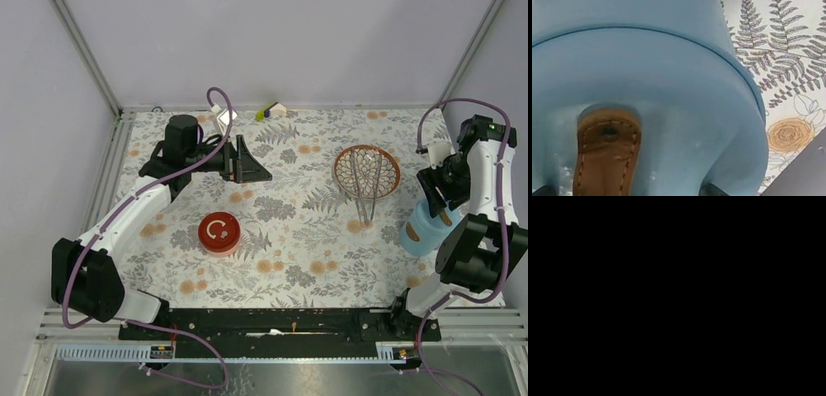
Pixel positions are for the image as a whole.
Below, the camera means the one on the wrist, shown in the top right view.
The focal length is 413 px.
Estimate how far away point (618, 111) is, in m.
0.115
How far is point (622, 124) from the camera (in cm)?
11.5
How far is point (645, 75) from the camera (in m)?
0.114
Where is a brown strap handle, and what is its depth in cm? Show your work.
Location: (607, 172)
Edges: (573, 184), (632, 179)
Apparent size = sqrt((632 - 573)^2 + (184 - 179)^2) = 59 px
Real size ≈ 1.7 cm
Depth = focal length * real size / apparent size = 413 * 1.7 / 59 = 11.9 cm
